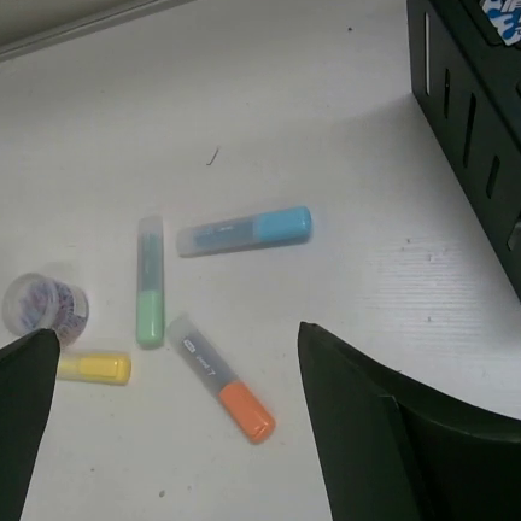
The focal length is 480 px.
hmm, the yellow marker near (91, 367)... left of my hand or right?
left

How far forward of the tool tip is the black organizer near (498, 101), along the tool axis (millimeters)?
124

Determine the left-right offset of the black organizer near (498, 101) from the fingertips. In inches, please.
5.9 right

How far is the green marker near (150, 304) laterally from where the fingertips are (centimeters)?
3.2 left

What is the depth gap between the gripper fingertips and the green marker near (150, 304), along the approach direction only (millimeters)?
164

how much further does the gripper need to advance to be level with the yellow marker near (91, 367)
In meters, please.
0.127

